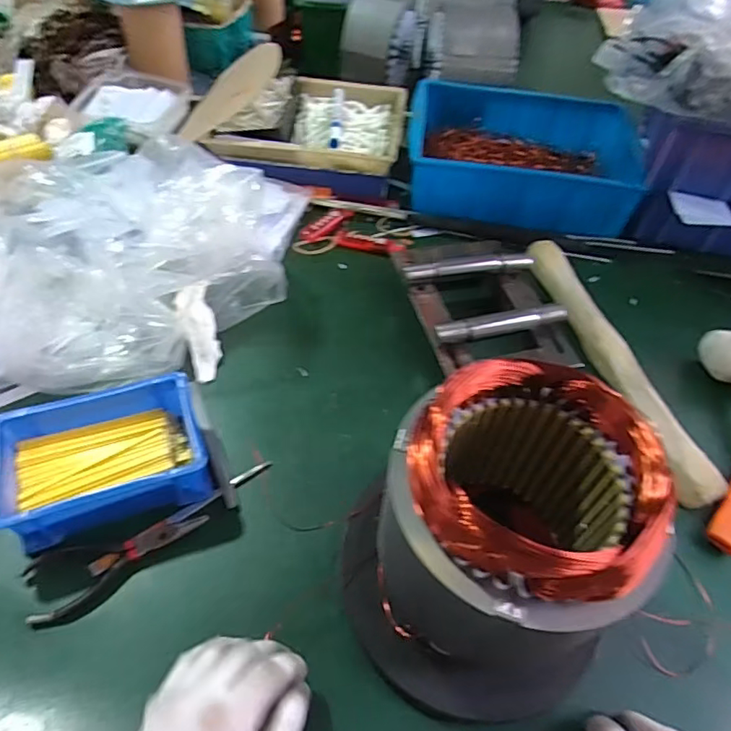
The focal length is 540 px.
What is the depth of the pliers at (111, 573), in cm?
39.7
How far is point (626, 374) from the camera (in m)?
0.53
